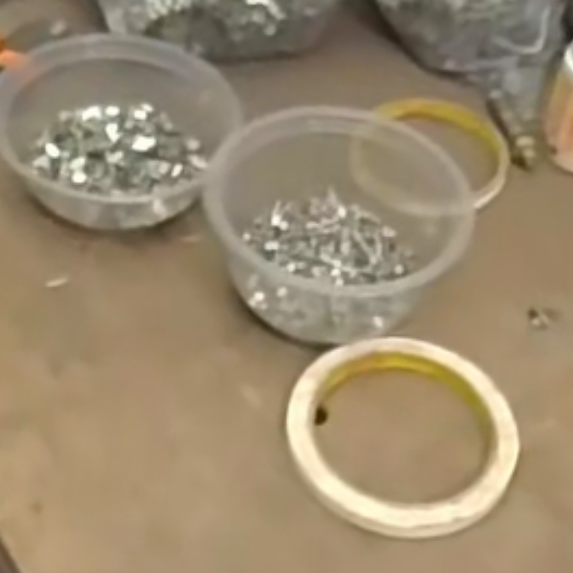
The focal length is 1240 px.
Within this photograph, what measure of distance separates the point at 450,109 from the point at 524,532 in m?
0.261

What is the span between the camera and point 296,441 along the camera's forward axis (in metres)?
0.518

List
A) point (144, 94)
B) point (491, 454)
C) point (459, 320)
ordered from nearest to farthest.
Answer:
point (491, 454) → point (459, 320) → point (144, 94)

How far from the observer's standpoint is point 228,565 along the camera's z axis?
18.87 inches

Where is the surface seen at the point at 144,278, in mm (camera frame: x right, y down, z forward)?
(-65, -3, 578)

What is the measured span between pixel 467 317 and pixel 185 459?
0.155m

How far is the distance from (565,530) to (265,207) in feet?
0.685

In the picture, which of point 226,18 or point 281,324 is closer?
point 281,324

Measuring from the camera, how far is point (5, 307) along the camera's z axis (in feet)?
1.828

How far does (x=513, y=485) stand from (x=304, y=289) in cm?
12.8

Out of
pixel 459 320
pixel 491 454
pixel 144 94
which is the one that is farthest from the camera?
pixel 144 94

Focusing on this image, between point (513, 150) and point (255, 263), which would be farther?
point (513, 150)

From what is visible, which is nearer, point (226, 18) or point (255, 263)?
point (255, 263)

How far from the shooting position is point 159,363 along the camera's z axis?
54.4cm

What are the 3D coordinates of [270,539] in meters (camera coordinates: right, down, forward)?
(-0.006, 0.100, 0.489)

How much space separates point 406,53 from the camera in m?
0.703

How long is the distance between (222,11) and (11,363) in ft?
0.746

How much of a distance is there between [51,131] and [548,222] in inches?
9.98

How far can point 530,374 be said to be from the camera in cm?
56.4

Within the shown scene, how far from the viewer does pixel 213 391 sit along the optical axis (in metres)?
0.535

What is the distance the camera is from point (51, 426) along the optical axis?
515 mm

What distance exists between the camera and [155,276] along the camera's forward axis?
1.901 feet

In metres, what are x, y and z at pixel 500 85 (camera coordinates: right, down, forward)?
(0.120, -0.113, 0.689)
